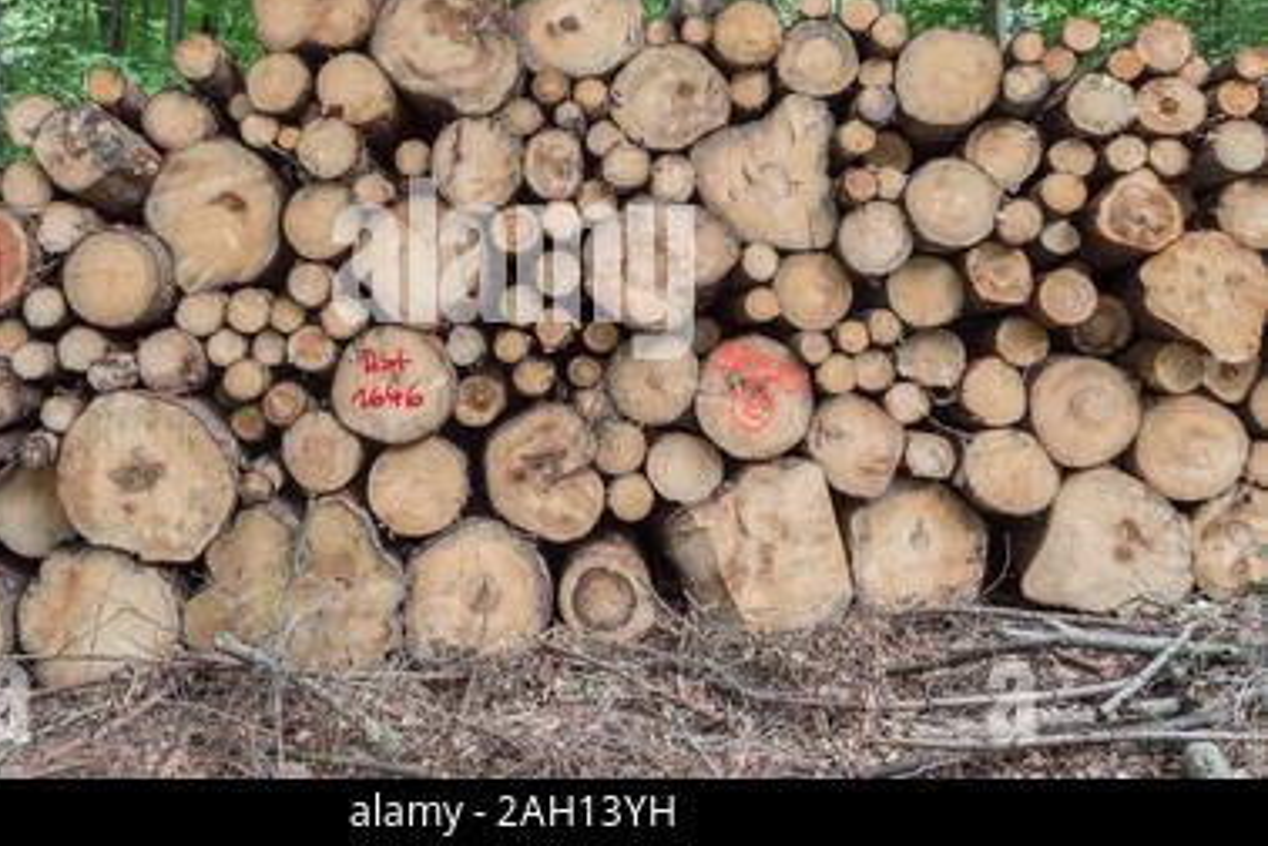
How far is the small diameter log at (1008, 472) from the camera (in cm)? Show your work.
Opposite edges: (956, 474), (1060, 474)
Real size ≈ 29.6 cm
Size in pixels = 1060 − 956 = 104 px
Focal length ≈ 1140 px
Depth = focal length × real size ÷ size in pixels = 1140 × 29.6 ÷ 104 = 324.5 cm
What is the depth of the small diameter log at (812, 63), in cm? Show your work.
Opposite edges: (775, 60), (859, 59)
Real size ≈ 23.3 cm
Size in pixels = √((859 − 775)² + (60 − 59)²) = 84 px
Depth = focal length × real size ÷ size in pixels = 1140 × 23.3 ÷ 84 = 316.2 cm
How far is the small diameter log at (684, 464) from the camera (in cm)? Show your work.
Opposite edges: (644, 468), (724, 468)
Real size ≈ 22.7 cm
Size in pixels = 724 − 644 = 80 px
Depth = focal length × real size ÷ size in pixels = 1140 × 22.7 ÷ 80 = 323.5 cm
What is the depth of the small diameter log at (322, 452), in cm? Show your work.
Opposite edges: (291, 424), (349, 484)
Real size ≈ 23.0 cm
Size in pixels = √((349 − 291)² + (484 − 424)²) = 83 px
Depth = focal length × real size ÷ size in pixels = 1140 × 23.0 ÷ 83 = 315.9 cm
